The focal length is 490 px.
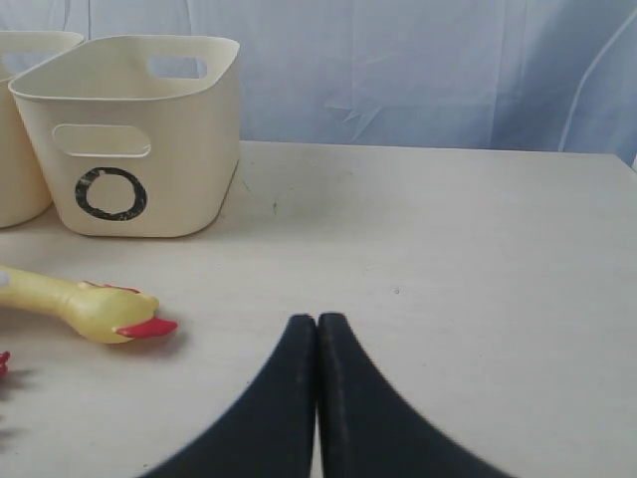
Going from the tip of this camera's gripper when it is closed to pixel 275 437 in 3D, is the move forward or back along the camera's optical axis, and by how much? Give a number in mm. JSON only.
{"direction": "back", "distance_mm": 52}

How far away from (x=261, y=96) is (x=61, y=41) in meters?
0.29

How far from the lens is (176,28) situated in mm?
740

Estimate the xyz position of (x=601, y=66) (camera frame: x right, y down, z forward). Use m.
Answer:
(0.432, -0.230, 0.751)

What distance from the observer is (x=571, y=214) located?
536mm

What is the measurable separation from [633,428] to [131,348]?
1.133 ft

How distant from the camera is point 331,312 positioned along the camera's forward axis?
0.40 m

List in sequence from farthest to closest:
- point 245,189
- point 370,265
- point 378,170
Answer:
point 378,170, point 245,189, point 370,265

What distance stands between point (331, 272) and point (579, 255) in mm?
239

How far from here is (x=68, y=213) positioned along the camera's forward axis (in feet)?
1.56

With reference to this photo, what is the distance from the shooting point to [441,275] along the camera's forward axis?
44.4 cm

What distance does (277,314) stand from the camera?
39.8cm

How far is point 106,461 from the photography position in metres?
0.29

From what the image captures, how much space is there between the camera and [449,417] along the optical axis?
32.0 cm

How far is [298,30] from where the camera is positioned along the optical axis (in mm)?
729

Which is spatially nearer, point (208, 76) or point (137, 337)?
point (137, 337)

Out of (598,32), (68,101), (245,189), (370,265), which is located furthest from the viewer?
(598,32)

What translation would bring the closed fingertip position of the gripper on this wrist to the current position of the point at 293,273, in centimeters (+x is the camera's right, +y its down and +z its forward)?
(-2.1, 1.8, 32.3)

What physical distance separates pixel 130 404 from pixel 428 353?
0.689 ft

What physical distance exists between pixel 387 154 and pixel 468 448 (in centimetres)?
42.3

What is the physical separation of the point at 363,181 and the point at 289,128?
0.844 ft

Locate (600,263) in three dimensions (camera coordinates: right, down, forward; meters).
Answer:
(0.266, 0.043, 0.464)

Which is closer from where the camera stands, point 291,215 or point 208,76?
point 291,215

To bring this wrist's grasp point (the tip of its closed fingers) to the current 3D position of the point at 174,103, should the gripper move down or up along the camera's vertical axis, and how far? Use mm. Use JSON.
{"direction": "up", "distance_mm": 126}

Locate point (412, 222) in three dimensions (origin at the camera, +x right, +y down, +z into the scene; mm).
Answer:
(101, 5, 518)

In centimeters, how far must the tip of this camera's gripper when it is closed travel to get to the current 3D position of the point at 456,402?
24.7

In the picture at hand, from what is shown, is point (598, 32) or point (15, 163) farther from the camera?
point (598, 32)
